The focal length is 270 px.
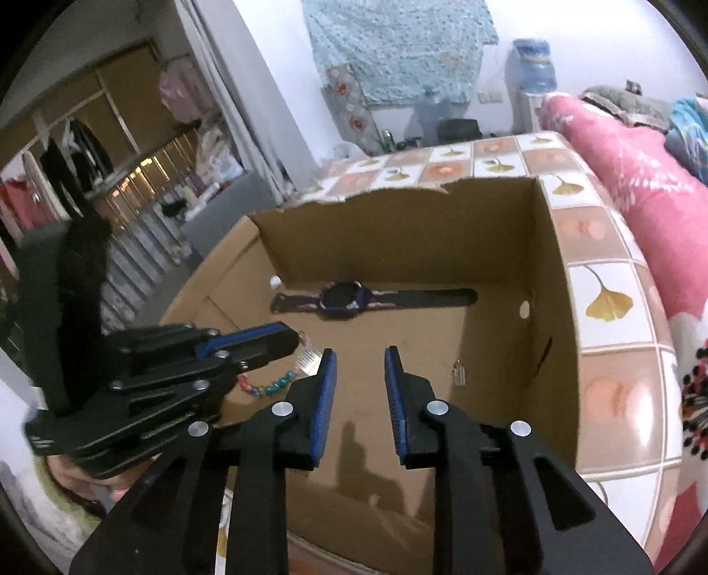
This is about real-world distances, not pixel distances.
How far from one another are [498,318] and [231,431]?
214 millimetres

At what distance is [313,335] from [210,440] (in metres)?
0.216

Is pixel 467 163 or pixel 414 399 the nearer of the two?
pixel 414 399

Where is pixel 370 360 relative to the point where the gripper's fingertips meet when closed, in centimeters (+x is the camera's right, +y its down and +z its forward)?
(0.6, 2.4, 10.4)

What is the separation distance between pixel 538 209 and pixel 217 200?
1519mm

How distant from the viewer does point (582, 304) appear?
180 mm

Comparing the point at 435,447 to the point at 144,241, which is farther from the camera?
the point at 144,241

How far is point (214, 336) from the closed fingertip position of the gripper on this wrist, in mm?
91

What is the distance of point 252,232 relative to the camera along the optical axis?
28.7cm

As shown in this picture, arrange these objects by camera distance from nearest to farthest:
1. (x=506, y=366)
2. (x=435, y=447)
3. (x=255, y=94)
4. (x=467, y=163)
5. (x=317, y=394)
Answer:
(x=435, y=447)
(x=317, y=394)
(x=506, y=366)
(x=467, y=163)
(x=255, y=94)

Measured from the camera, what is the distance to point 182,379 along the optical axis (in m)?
0.101

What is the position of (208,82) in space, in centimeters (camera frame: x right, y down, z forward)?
(-98.4, -133.4, 114.0)

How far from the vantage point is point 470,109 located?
4.849 ft

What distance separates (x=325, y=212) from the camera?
24.3cm

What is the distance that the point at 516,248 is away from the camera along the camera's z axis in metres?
0.193

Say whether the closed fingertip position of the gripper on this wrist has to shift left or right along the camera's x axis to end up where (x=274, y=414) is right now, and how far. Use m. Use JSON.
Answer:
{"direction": "left", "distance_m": 0.028}

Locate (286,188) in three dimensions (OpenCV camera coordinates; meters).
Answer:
(-0.544, -0.745, 1.810)

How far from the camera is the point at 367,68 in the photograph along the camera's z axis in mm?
1462

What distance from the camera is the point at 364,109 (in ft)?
5.282

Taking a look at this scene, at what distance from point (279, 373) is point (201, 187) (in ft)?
5.346

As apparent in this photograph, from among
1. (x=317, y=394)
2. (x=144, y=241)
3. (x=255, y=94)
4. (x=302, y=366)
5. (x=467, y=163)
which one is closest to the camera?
(x=317, y=394)

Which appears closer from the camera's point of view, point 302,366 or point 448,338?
point 448,338

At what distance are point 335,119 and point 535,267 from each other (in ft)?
6.760

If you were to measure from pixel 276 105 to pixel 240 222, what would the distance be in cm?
157.9

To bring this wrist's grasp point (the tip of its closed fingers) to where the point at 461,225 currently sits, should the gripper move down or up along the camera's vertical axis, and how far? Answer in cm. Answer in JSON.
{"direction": "up", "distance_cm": 8.9}

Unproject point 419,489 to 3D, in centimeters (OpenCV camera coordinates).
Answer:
(3.9, 13.5, 14.6)

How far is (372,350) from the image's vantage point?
239 mm
